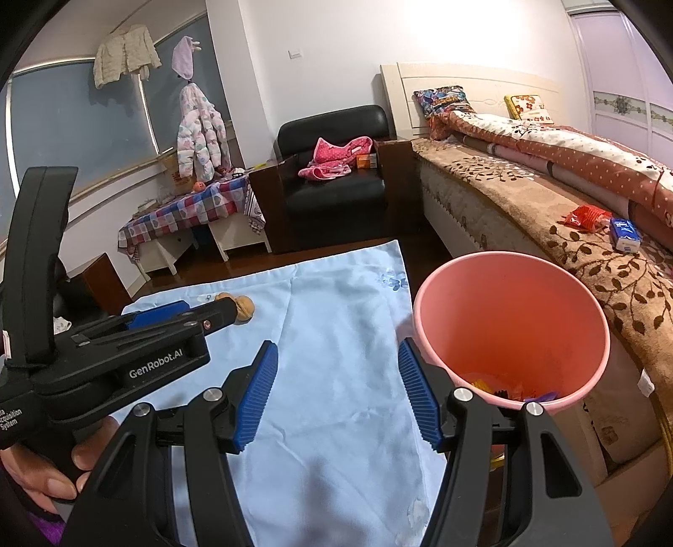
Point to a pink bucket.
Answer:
(511, 320)

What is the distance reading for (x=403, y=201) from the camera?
135.3cm

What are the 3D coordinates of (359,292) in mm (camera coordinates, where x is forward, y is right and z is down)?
(338, 28, 19)

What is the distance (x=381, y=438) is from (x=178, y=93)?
2.747 meters

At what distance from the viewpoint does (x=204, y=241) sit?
6.825 ft

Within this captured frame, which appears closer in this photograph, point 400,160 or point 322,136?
point 400,160

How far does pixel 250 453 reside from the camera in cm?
18.5

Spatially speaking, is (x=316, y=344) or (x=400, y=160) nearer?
(x=316, y=344)

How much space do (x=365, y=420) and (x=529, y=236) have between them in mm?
479

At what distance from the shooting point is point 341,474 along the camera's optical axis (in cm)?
15.9

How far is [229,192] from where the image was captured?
4.607 feet

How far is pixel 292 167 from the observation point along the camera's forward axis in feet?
4.975

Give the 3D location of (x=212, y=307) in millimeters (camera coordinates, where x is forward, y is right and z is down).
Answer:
(149, -78, 19)

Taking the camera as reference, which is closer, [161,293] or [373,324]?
[373,324]

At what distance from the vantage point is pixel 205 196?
1.406 meters

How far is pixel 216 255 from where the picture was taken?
6.111 feet

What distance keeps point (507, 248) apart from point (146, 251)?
2.276 meters

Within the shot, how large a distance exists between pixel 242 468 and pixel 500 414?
21.4 cm
